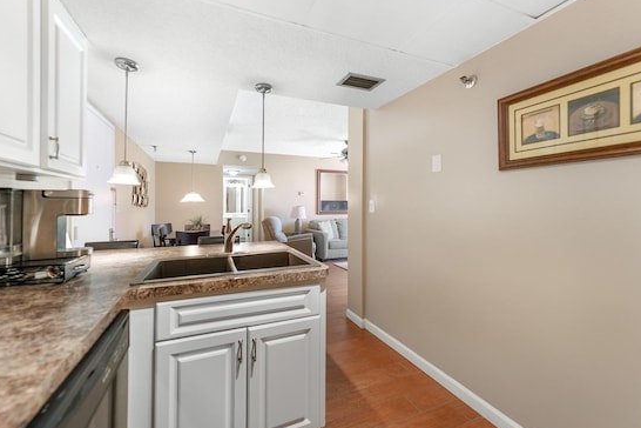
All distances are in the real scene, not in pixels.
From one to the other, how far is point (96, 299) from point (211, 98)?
6.49ft

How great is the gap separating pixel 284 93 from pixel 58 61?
1.44 metres

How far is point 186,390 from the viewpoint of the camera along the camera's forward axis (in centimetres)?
121

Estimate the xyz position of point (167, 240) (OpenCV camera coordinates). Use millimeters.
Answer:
(-2913, 493, 5030)

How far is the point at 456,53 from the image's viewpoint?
1.70m

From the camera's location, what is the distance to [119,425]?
1.01 meters

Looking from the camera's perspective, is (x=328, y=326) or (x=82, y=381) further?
(x=328, y=326)

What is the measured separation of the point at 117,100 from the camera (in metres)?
2.46

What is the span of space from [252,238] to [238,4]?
5.84 m

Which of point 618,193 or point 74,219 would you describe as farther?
point 74,219

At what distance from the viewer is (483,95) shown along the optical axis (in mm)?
1716

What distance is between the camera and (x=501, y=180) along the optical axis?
1633mm

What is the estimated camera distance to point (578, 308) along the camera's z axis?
1.33 metres

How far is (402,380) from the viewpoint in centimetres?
207

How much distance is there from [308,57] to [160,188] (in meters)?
5.85

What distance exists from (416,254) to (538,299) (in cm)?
87

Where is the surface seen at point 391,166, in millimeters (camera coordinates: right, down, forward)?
(658, -448, 2516)

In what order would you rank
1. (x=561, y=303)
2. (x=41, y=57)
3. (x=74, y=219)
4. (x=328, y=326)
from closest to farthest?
1. (x=41, y=57)
2. (x=561, y=303)
3. (x=74, y=219)
4. (x=328, y=326)

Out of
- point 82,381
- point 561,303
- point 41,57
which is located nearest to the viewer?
point 82,381

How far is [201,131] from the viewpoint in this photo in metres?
3.60

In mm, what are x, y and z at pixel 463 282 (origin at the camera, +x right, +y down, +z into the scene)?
(972, 466, 1880)

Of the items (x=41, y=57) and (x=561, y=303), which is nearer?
(x=41, y=57)

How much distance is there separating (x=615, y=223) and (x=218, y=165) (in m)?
6.53
